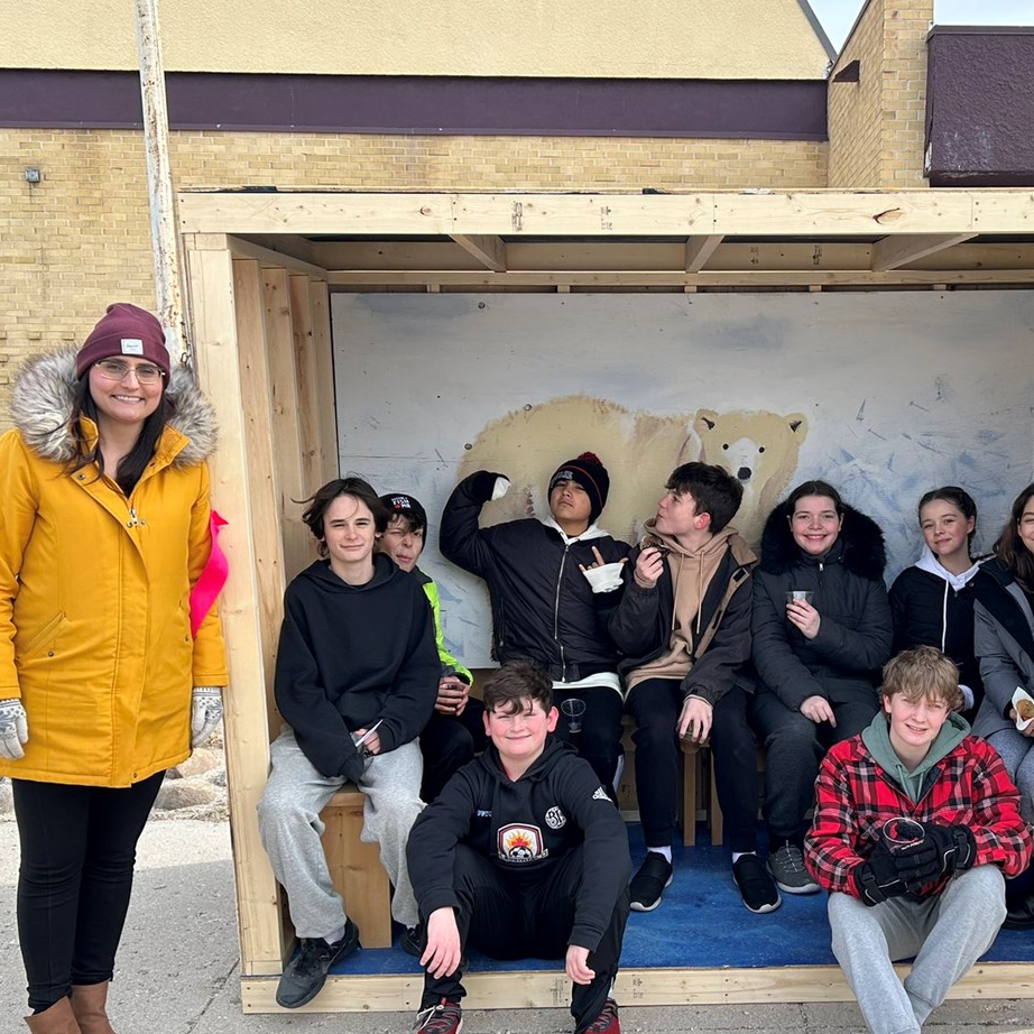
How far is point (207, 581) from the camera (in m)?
3.102
